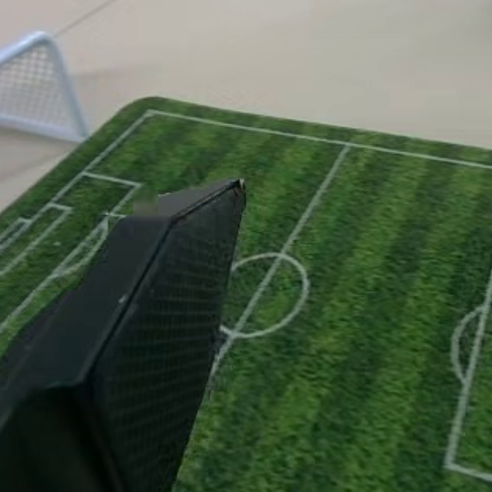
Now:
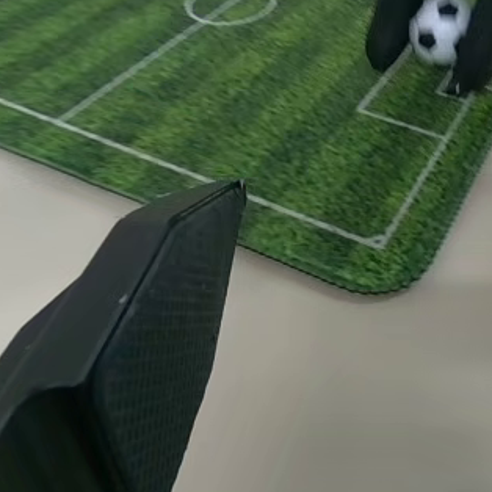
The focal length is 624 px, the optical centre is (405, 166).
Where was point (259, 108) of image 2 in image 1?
[330, 487]
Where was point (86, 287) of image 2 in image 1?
on the gripper
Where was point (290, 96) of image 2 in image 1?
[362, 455]
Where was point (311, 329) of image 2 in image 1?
out of view
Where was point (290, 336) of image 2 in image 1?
out of view
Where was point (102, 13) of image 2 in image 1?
hidden
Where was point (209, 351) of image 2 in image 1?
on the gripper
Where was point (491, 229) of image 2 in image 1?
out of view
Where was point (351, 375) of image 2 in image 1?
out of view
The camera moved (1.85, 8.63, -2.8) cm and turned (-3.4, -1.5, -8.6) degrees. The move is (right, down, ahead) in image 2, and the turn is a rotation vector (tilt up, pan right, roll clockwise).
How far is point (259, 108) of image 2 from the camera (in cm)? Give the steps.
Same point in image 1: (330, 487)
Lens distortion: too large to triangulate
Estimated depth ≈ 18.9 cm
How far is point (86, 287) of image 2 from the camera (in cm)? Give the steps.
Same point in image 1: it moves with the camera, so can't triangulate
Estimated depth ≈ 6.6 cm
